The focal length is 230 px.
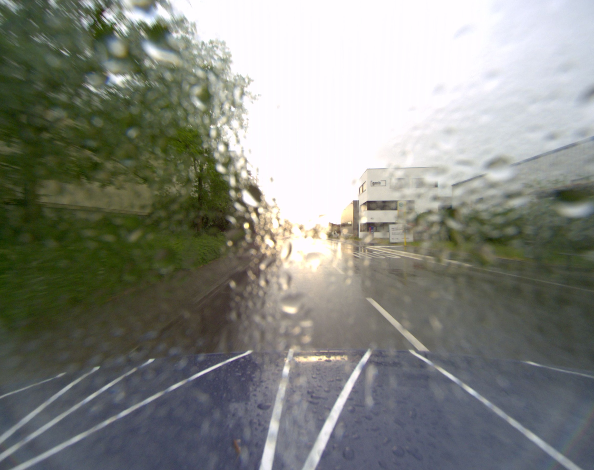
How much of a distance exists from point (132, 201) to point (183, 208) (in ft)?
9.24

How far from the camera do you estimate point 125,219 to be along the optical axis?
33.8ft

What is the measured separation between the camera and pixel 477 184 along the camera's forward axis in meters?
21.2

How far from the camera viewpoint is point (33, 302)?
143 inches

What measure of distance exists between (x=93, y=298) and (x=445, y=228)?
862 inches

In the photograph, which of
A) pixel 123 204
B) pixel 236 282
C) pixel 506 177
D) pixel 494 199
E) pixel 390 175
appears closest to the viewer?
pixel 236 282

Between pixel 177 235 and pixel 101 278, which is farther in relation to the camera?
pixel 177 235

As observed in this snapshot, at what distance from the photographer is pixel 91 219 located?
10.5 meters

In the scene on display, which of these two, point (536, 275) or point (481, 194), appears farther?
point (481, 194)

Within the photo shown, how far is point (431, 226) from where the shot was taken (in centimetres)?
2064

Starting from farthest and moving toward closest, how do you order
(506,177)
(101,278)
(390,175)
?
(390,175) > (506,177) > (101,278)

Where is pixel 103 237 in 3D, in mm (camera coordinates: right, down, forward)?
(-6498, 73, 7675)

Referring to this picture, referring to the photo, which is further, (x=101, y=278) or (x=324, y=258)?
(x=324, y=258)

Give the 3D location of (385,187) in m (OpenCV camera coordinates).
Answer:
(14.99, -8.03, 39.80)

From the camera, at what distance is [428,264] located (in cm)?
1114

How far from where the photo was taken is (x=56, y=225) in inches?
286

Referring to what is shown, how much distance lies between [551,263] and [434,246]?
24.4 ft

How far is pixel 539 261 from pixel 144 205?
18374 mm

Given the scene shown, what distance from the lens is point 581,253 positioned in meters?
9.81

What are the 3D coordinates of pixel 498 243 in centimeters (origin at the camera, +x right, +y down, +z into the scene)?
(1208, 54, 1431)

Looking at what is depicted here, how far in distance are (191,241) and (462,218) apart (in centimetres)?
1789

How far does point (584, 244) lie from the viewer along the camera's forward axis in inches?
375

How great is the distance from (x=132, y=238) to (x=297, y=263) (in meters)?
7.35
